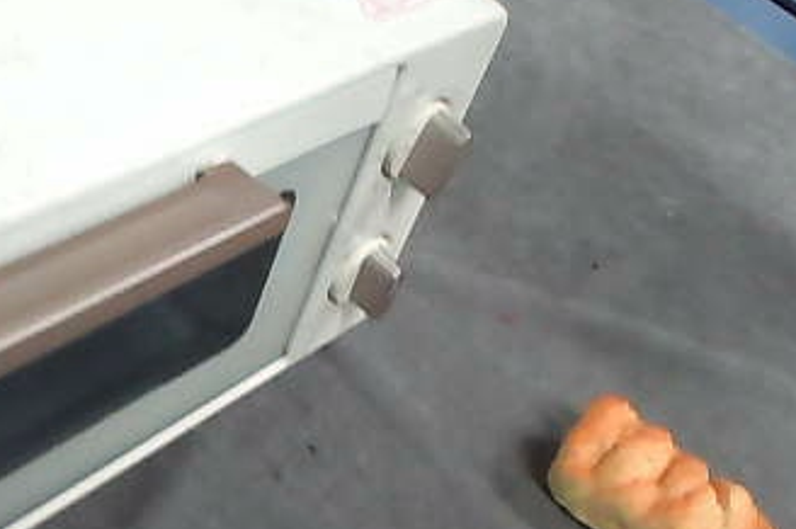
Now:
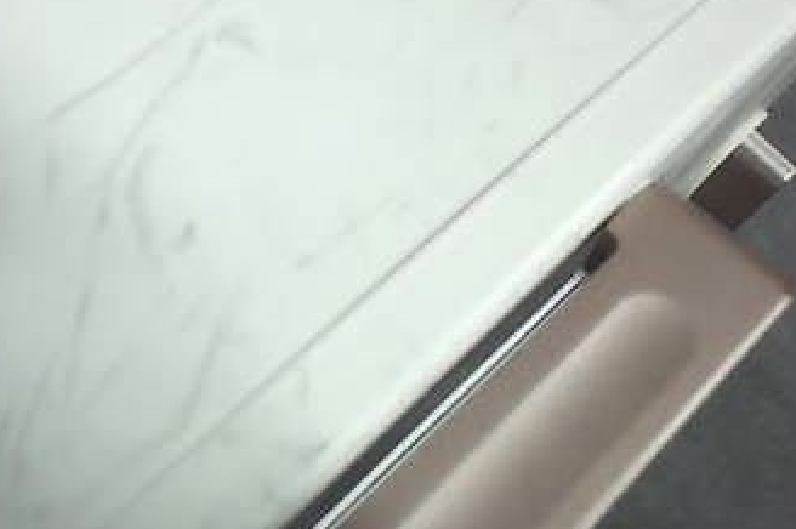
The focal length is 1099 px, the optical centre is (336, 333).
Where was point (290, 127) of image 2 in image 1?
[38, 93]
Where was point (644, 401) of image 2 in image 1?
[201, 231]
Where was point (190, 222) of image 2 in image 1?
out of view
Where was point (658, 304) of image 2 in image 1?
[218, 200]
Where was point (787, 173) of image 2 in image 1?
[397, 275]
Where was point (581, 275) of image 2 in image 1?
[180, 183]
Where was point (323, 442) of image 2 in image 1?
[32, 197]
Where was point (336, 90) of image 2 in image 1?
[63, 84]
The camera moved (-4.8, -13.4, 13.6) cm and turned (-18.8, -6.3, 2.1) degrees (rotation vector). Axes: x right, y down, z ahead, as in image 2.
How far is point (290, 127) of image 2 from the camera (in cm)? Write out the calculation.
Same point in image 1: (38, 93)
Lens distortion: small
Corrected for the turn = (38, 93) rotated by (18.8, 6.3, -2.1) degrees = (117, -307)
Parallax in y = -307 − 127 = -434 px
Pixels from centre = -307 − 333 = -640 px
Depth = (focal length × move down − pixels from centre × move ahead) ÷ parallax = (1099 × (-13.4) − (-640) × 13.6) ÷ (-434) = (-14726.6 − (-8704)) ÷ (-434) = -6022.6 ÷ (-434) = 13.9 cm
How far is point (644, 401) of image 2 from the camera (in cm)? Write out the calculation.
Same point in image 1: (201, 231)
Lens distortion: small
Corrected for the turn = (201, 231) rotated by (18.8, 6.3, -2.1) degrees = (306, -153)
Parallax in y = -153 − 401 = -554 px
Pixels from centre = -153 − 333 = -486 px
Depth = (focal length × move down − pixels from centre × move ahead) ÷ parallax = (1099 × (-13.4) − (-486) × 13.6) ÷ (-554) = (-14726.6 − (-6609.6)) ÷ (-554) = -8117 ÷ (-554) = 14.7 cm
